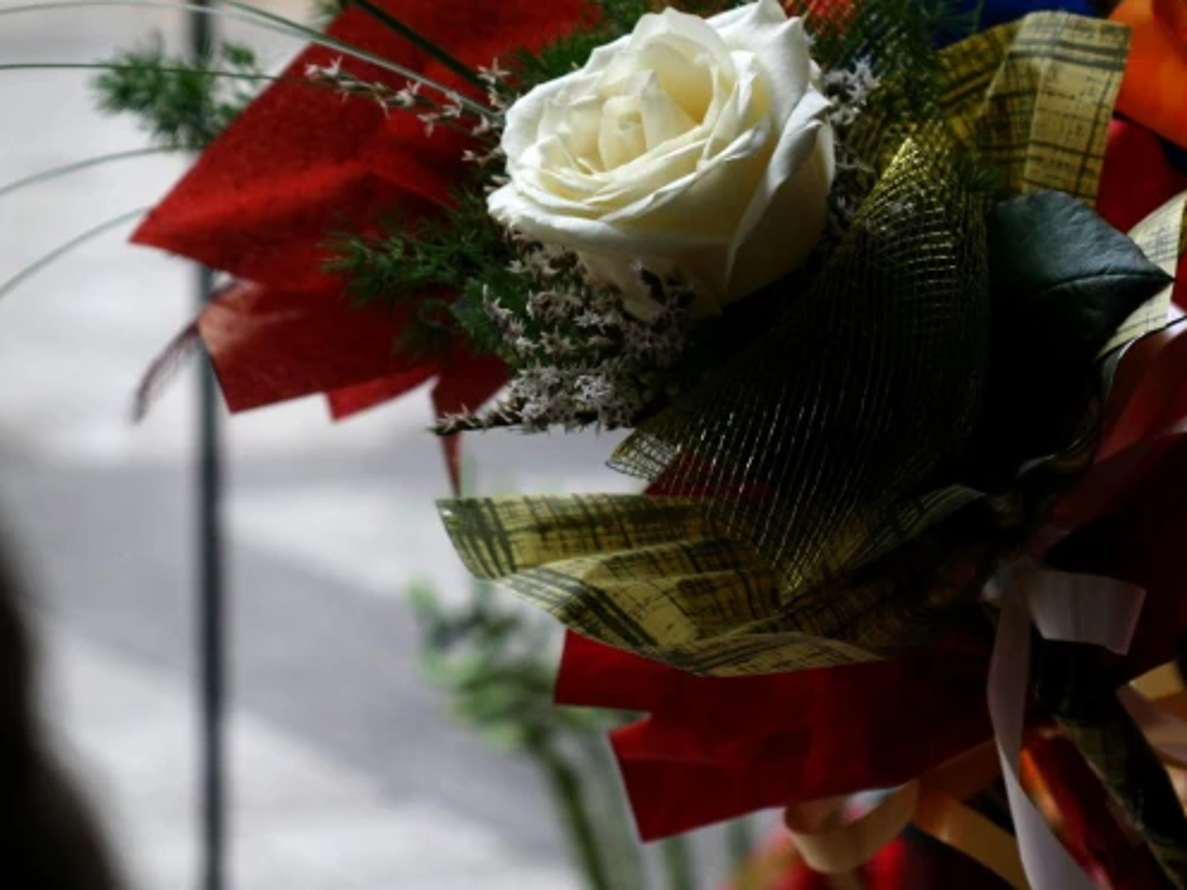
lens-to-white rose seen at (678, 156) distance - 67.2 centimeters.
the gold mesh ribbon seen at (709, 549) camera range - 71.1 centimeters.
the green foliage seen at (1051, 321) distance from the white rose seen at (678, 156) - 8.9 centimeters.
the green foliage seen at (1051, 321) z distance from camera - 69.1 centimeters.
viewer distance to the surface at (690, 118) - 68.7 centimeters.
